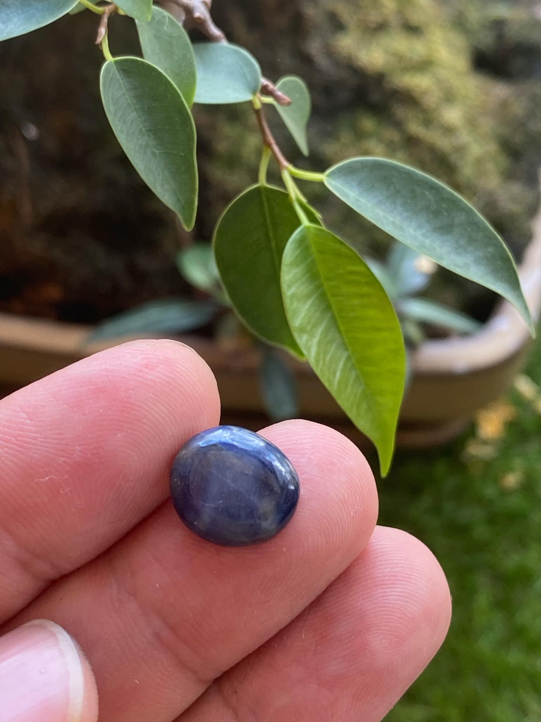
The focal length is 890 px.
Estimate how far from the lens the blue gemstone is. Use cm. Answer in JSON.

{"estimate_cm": 10.3}

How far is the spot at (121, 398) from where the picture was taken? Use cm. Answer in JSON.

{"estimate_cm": 10.9}

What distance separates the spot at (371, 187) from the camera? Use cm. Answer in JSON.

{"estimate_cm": 10.4}

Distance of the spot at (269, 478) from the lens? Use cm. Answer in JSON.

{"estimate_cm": 10.4}

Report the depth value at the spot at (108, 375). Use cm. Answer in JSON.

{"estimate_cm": 11.0}

